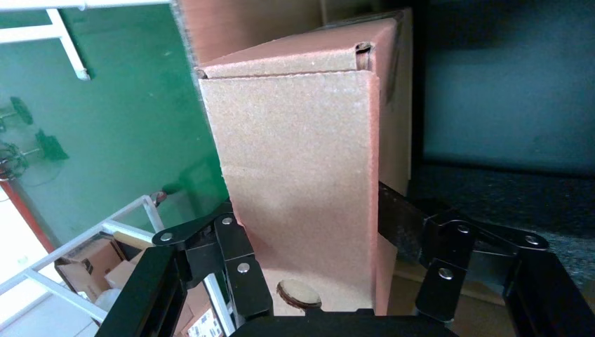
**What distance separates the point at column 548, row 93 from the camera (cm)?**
25.7

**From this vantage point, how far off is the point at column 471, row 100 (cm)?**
28.8

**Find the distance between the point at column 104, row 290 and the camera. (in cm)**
138.5

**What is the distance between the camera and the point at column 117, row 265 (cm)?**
141.3

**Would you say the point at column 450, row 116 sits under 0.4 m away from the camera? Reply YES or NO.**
YES

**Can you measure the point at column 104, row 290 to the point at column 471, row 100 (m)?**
1.636

